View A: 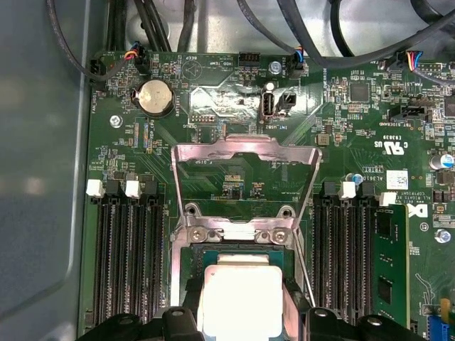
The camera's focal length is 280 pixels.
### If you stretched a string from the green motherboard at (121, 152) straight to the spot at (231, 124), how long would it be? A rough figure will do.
Roughly 67 mm

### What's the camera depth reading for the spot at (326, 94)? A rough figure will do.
Roughly 170 mm

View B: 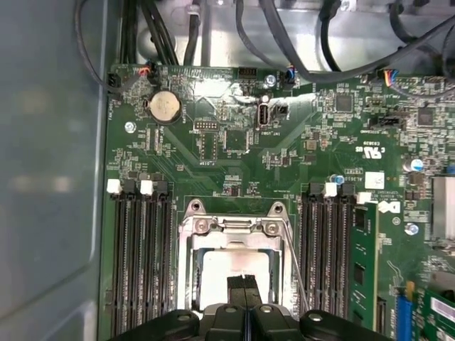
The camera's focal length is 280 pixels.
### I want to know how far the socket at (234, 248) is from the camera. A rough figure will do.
Roughly 184 mm

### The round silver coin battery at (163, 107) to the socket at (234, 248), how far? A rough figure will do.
Roughly 104 mm

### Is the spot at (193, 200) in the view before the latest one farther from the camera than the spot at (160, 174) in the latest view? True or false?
False

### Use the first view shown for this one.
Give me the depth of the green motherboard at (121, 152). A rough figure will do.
Roughly 166 mm

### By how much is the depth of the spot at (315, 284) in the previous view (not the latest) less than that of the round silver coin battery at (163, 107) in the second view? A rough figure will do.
26 mm

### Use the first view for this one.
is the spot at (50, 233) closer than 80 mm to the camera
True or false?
False

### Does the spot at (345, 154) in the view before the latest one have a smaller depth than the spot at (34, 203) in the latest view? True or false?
False

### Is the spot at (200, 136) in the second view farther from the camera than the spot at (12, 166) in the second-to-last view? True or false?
True

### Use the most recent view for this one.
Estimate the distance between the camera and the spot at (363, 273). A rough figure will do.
Roughly 169 mm

